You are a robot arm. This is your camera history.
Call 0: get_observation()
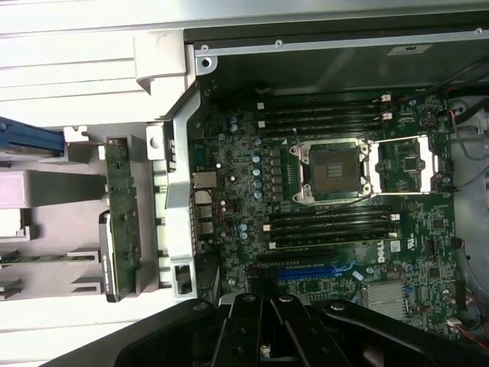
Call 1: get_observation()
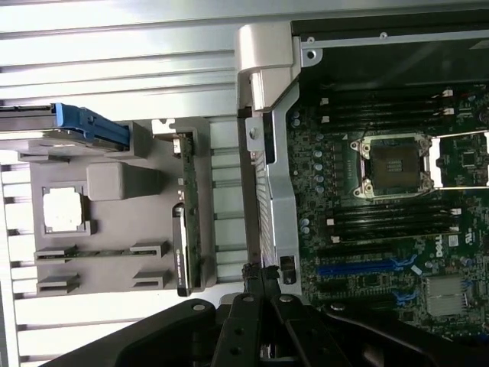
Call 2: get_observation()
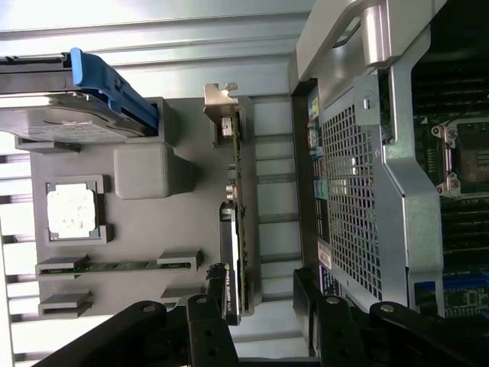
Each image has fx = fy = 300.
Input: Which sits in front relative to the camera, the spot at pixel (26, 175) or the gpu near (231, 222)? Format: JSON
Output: {"estimate": "gpu near (231, 222)"}
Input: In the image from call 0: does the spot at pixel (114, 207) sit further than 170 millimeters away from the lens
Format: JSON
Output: {"estimate": true}
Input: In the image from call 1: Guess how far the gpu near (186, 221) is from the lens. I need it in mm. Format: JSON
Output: {"estimate_mm": 291}
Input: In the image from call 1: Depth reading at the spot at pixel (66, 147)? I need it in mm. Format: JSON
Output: {"estimate_mm": 271}
